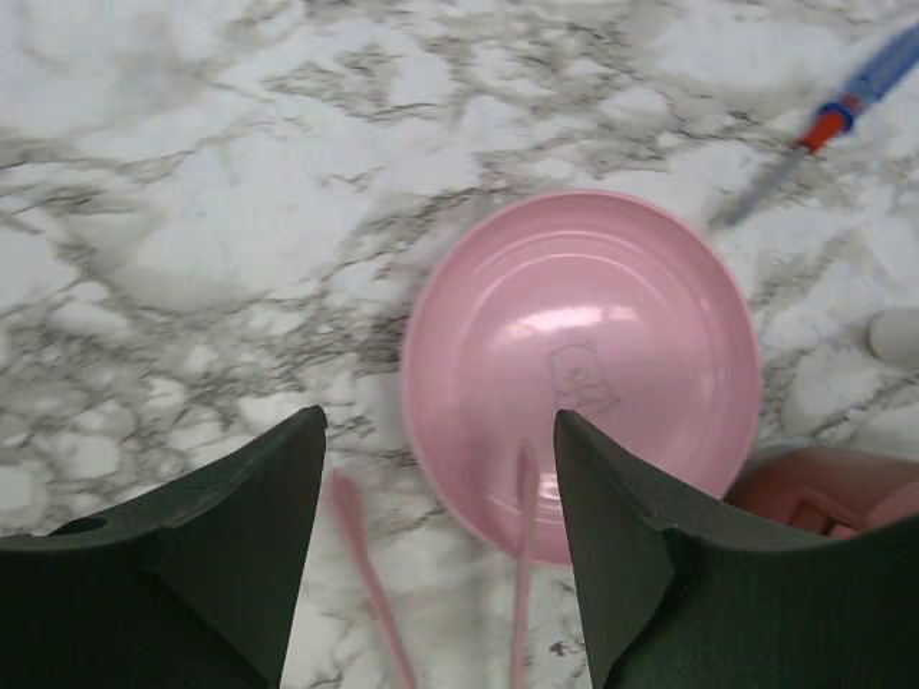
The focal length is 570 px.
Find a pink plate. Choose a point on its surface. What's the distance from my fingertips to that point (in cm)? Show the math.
Where the fingertips would meet: pixel (438, 423), depth ≈ 14.9 cm
Pink plate: pixel (582, 300), depth ≈ 31.8 cm
Forward = object depth − fingertip depth = 31.8 − 14.9 = 16.9 cm
Right of the fingertips ≈ 7.3 cm
Down from the fingertips ≈ -4.7 cm
Distance = √(forward² + right² + down²) = √(16.9² + 7.3² + (-4.7)²) = 19.0 cm
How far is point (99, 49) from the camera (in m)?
0.280
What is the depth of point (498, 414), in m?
0.310
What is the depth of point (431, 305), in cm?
28.7
